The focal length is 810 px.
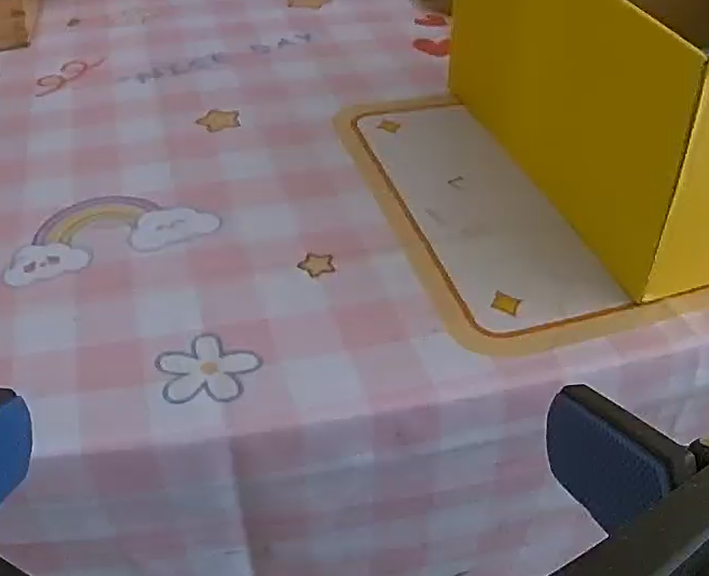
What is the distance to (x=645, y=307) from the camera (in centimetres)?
33.9

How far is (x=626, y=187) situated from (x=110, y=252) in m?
0.231

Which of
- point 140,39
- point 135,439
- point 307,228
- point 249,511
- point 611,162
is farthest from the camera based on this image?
point 140,39

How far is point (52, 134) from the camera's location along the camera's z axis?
0.438 metres

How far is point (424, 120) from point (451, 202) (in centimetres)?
8.3

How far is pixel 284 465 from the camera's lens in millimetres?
296

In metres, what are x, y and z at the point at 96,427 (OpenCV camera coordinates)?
(-0.092, 0.052, 0.280)

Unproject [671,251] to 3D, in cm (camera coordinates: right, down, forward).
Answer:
(13.4, -1.3, 32.4)

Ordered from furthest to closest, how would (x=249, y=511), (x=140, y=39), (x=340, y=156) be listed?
1. (x=140, y=39)
2. (x=340, y=156)
3. (x=249, y=511)

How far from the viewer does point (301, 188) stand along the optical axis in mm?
403

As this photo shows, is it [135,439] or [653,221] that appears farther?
[653,221]

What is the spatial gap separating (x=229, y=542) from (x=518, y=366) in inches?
5.40

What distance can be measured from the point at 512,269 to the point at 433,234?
0.136 ft

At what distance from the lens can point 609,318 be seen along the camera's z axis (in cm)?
33.3

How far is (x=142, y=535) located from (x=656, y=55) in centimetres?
27.6

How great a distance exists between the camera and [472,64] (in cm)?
44.7

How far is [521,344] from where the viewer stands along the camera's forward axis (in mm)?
322

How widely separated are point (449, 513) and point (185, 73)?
0.319m

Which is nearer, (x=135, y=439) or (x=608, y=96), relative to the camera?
(x=135, y=439)

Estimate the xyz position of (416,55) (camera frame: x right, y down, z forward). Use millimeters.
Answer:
(43, -155, 528)

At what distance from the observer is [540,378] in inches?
12.15

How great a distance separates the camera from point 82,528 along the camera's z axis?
29.5cm

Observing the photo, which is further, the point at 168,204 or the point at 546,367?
the point at 168,204
